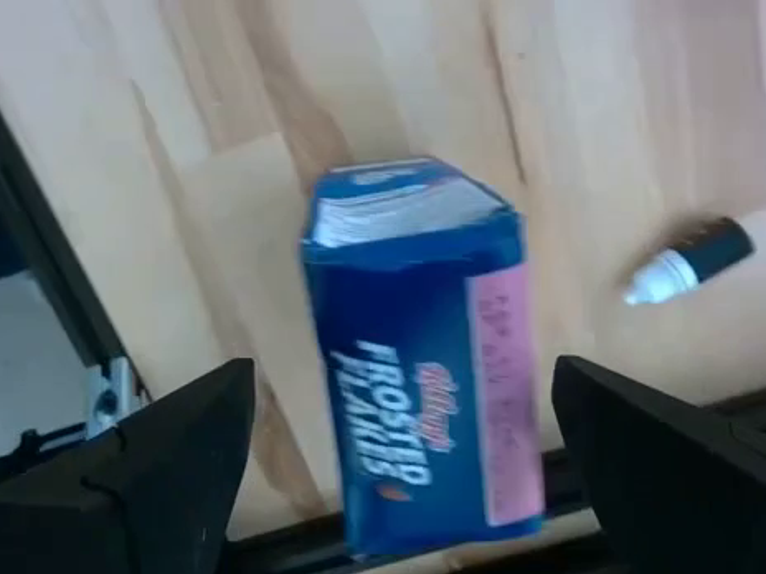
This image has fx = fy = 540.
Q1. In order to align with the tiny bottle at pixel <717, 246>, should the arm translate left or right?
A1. right

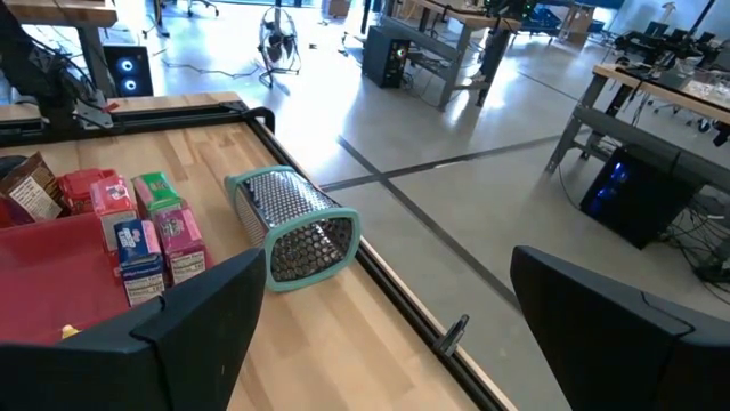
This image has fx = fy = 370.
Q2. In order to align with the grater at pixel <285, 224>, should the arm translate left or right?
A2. left

